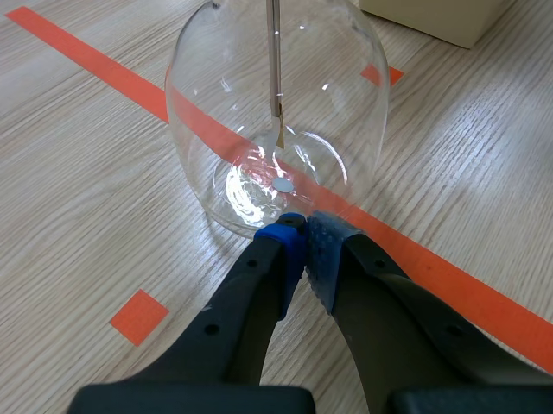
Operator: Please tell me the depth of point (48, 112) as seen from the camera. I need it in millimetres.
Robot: 233
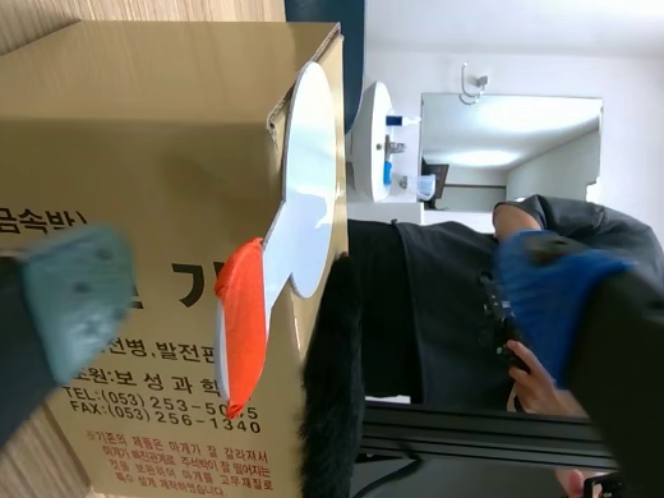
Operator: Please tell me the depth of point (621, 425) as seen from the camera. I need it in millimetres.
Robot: 77
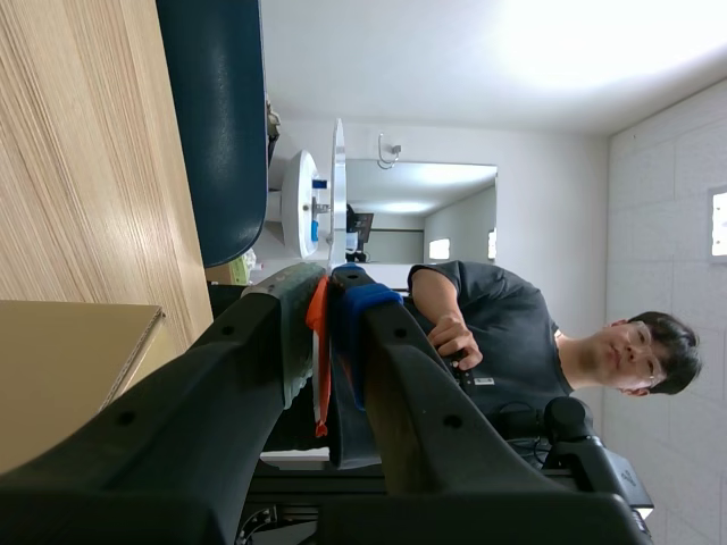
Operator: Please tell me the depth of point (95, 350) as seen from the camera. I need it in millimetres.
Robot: 151
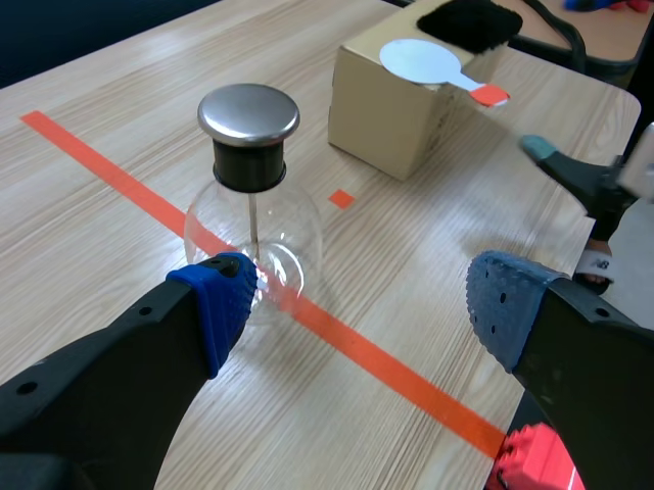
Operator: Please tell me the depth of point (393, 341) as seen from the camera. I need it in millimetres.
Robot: 295
